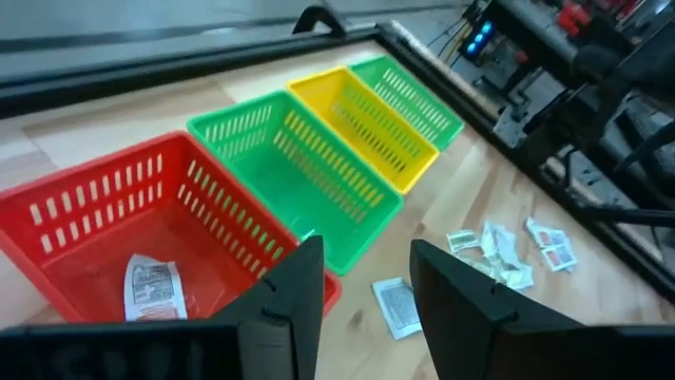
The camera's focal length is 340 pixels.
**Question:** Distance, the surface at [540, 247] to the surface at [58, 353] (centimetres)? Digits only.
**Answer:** 54.7

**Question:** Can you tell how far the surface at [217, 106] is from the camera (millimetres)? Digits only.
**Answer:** 343

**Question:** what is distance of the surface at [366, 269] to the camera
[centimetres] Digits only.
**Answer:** 30.8

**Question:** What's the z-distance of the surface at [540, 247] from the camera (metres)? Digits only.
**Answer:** 0.481

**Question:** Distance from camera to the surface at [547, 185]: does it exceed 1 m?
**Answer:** No

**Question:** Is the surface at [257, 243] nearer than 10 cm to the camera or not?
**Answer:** No

